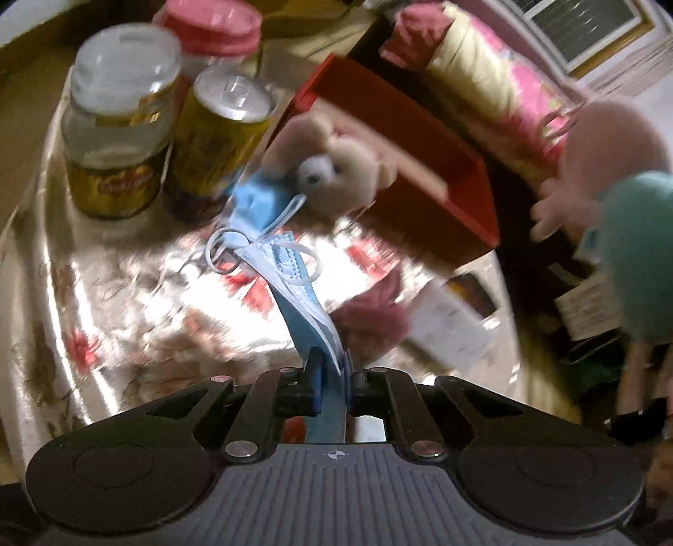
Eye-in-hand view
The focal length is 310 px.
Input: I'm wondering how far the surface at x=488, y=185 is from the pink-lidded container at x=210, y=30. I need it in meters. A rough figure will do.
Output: 0.42
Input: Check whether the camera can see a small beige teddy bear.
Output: yes
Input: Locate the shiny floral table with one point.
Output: x=125, y=269
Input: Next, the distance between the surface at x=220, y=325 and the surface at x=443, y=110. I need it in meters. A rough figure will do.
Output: 0.58
